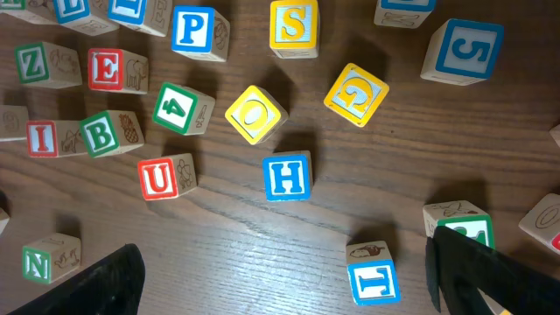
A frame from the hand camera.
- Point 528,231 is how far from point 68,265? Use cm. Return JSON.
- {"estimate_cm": 36.7}
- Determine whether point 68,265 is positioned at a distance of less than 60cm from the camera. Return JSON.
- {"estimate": true}
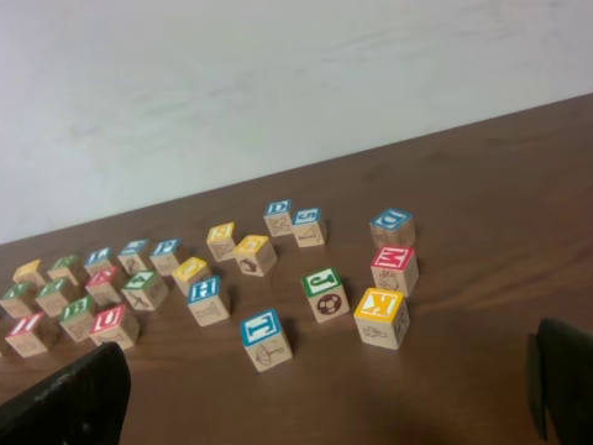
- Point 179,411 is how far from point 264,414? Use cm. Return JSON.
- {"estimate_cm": 7.2}
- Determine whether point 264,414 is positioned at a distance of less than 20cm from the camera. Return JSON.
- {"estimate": false}
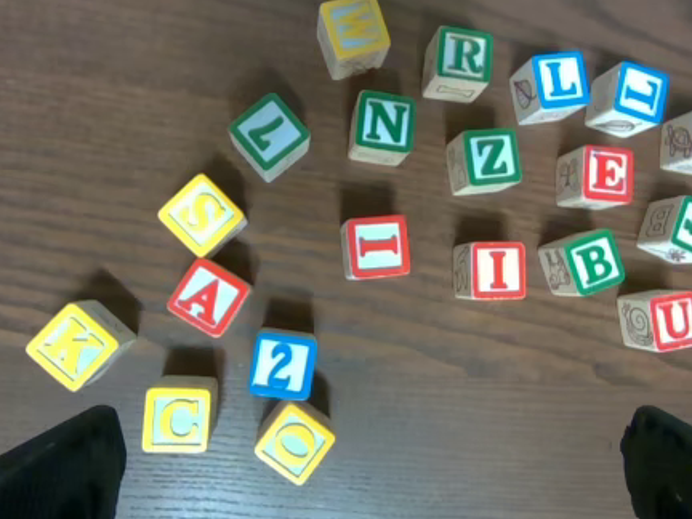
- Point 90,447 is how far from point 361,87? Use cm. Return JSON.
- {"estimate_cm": 25.0}
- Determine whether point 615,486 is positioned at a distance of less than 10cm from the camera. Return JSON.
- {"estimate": false}
